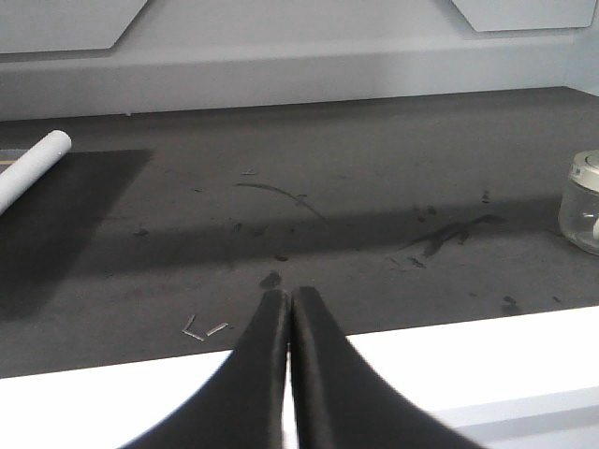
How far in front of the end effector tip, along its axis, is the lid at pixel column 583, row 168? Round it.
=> 29 cm
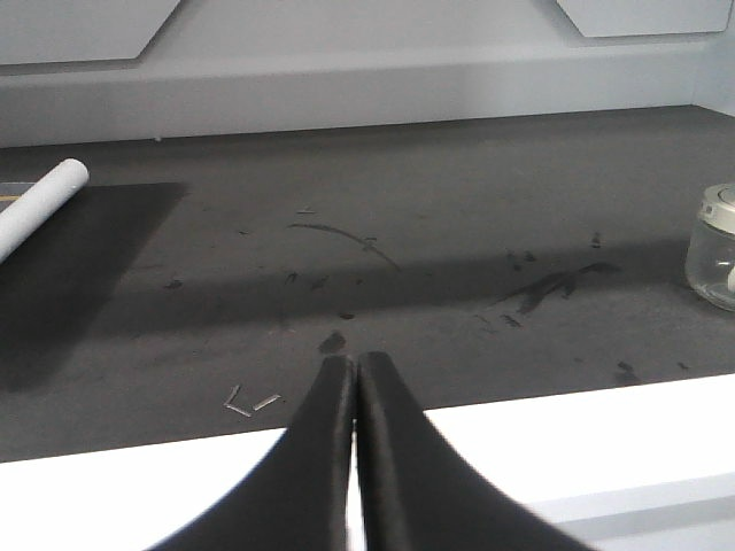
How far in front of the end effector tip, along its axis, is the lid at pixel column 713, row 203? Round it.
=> 30 cm
